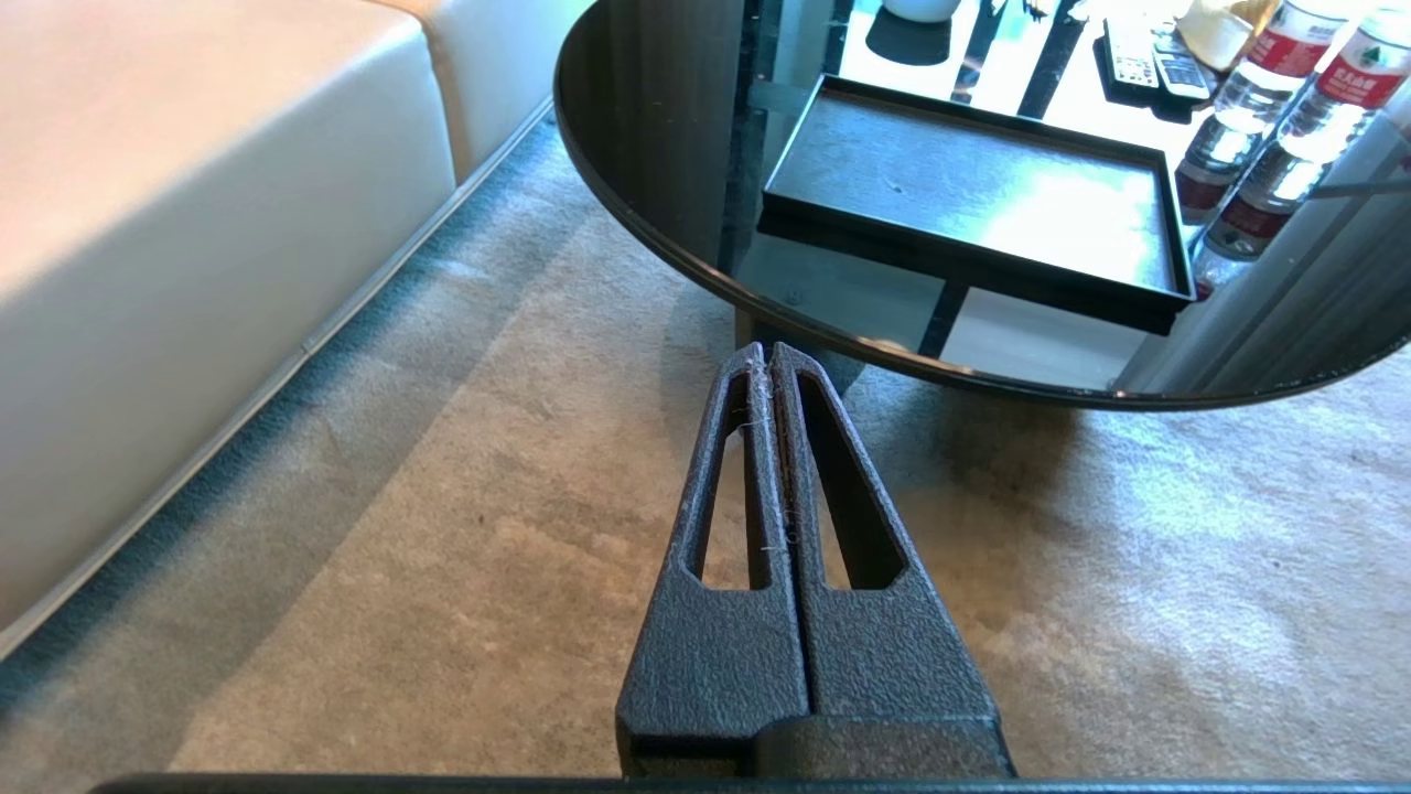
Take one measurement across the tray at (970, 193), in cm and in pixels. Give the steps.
True size ≈ 36.4 cm
Opposite edges: (786, 147), (1183, 248)
Size in the image = √((1183 - 786)² + (248 - 147)²) = 410 px
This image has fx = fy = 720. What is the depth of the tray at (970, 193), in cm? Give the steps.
Distance from the camera = focal length × true size / size in the image = 720 × 36.4 / 410 = 63.9 cm
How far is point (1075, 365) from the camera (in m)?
0.536
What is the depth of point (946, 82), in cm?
82.2
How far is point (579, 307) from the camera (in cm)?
117.2
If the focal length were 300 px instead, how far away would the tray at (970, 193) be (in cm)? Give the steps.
Distance from the camera = focal length × true size / size in the image = 300 × 36.4 / 410 = 26.6 cm
